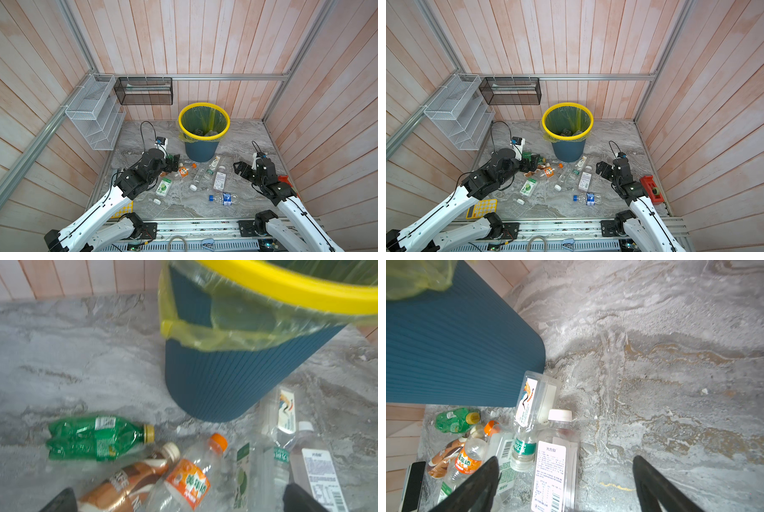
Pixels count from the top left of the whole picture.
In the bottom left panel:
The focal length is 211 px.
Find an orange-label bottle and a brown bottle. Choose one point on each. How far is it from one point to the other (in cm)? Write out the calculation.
Orange-label bottle: pixel (186, 483), depth ≈ 29.1 cm
Brown bottle: pixel (119, 493), depth ≈ 27.5 cm
Offset across the image ≈ 8.8 cm
Depth offset = 29.1 − 27.5 = 1.6 cm
Straight-line distance = √(offset across the image² + depth offset²) = √(8.8² + 1.6²) = 8.9 cm
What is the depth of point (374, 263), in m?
0.237
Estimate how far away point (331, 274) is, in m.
0.287
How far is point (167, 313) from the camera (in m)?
0.236
